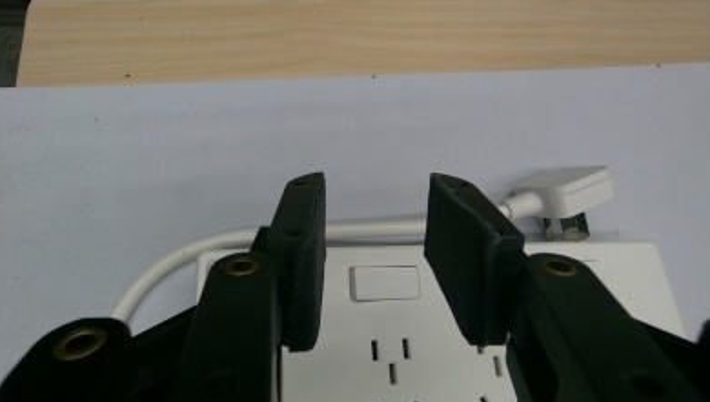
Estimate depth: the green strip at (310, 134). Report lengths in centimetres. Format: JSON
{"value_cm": null}
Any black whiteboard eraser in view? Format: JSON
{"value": false}
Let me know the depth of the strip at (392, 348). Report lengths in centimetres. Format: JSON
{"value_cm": 15.7}
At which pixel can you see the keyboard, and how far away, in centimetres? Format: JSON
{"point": null, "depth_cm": null}
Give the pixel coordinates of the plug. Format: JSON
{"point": [565, 186]}
